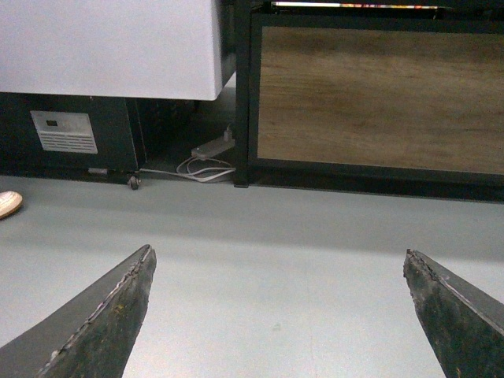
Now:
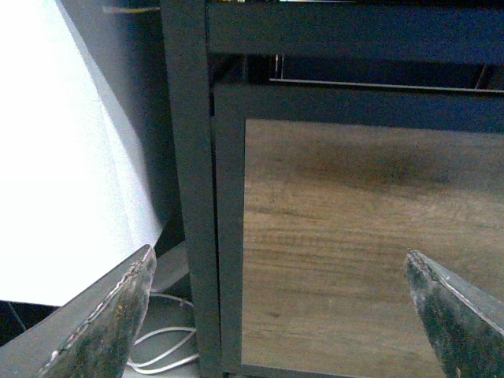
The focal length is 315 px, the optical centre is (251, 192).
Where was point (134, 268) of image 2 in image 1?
on the gripper
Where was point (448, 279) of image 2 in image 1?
on the gripper
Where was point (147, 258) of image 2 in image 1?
on the gripper
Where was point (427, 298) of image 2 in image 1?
on the gripper
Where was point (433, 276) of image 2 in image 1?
on the gripper
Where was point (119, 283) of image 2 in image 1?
on the gripper
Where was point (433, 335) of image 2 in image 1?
on the gripper
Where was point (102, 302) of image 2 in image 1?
on the gripper
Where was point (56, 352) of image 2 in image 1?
on the gripper
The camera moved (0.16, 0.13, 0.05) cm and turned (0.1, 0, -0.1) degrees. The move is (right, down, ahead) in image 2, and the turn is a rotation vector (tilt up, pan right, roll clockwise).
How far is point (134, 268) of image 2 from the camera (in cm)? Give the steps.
In image 1: it moves with the camera, so can't triangulate
Depth by eye ≈ 8.4 cm
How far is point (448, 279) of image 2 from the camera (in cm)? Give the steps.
In image 1: it moves with the camera, so can't triangulate
Depth by eye ≈ 8.2 cm
